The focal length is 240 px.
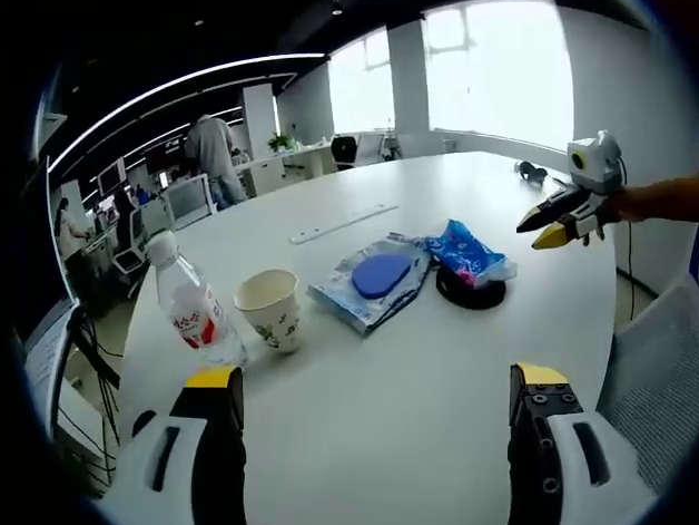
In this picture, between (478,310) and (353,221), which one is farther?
(353,221)

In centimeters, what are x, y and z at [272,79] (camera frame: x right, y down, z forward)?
(-195.4, -435.5, 415.6)

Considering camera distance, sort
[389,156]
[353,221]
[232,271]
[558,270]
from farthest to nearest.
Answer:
[389,156] > [353,221] > [232,271] > [558,270]

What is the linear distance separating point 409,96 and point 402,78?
305mm

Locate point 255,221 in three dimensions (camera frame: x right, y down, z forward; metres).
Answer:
(-0.289, -0.126, 0.674)

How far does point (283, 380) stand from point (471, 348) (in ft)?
0.700

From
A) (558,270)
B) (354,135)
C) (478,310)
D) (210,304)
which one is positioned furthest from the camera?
(354,135)

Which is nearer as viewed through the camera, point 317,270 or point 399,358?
point 399,358

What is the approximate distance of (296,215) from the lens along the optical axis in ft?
2.145

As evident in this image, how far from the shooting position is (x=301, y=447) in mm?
162

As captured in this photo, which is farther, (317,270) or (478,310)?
(317,270)

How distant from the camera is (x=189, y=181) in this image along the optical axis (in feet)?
5.324

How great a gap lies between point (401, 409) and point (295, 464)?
113 millimetres

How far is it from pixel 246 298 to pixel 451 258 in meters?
0.280

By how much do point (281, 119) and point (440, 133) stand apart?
5.321 metres

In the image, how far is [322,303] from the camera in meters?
0.328

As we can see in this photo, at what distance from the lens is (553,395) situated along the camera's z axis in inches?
2.17

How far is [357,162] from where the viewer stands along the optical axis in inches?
94.24

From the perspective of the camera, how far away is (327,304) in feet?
0.985

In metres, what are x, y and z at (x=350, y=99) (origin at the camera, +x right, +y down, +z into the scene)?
(-0.050, -2.829, 3.396)

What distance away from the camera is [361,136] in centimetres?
223.0

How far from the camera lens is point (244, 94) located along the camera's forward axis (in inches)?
158.60

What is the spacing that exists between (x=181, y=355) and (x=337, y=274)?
0.279 metres
